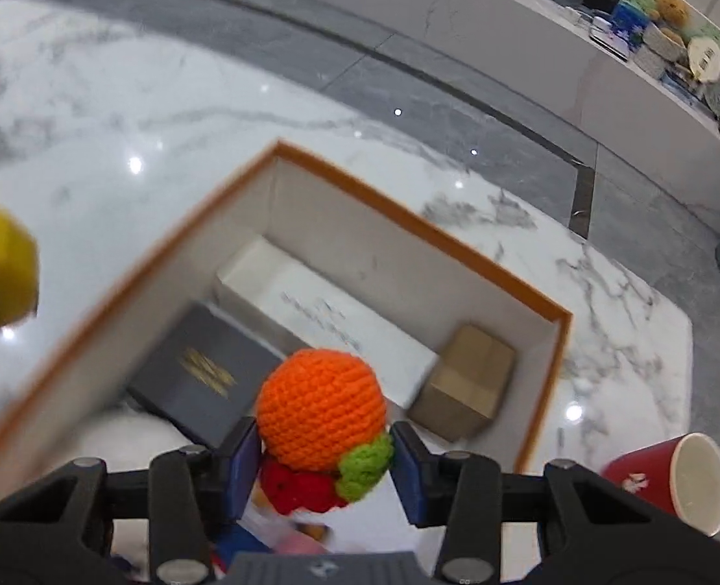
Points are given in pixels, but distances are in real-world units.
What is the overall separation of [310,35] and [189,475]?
1510 mm

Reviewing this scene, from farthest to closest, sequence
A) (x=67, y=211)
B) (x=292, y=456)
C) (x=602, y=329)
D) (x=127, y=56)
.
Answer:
(x=127, y=56) > (x=602, y=329) > (x=67, y=211) > (x=292, y=456)

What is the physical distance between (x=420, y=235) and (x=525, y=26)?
1.350 meters

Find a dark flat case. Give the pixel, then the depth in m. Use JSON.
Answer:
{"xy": [199, 371], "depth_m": 0.274}

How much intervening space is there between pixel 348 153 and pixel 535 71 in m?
1.212

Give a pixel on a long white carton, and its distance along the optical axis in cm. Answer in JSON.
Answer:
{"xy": [321, 314], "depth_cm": 32.4}

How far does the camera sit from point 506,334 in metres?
0.309

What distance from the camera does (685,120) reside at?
1.215m

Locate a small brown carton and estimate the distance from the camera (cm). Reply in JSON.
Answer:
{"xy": [468, 382], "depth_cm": 29.1}

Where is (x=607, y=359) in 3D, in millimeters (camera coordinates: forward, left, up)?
(411, -233, -60)

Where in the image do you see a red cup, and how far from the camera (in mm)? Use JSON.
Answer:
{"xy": [672, 482], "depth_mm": 254}

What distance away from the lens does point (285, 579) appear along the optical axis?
54 mm

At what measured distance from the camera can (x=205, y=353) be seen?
28.2 centimetres

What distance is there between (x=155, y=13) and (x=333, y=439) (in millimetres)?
1621

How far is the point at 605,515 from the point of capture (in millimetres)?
72

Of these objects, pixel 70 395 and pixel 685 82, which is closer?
pixel 70 395

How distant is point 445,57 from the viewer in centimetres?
145.5

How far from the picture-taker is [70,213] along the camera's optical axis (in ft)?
1.151

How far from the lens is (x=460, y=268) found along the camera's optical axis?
11.42 inches

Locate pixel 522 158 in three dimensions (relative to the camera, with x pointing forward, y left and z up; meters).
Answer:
(1.242, -0.445, 0.366)

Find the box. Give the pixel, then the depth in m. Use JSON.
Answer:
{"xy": [549, 371], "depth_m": 0.254}

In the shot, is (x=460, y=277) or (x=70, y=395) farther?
(x=460, y=277)
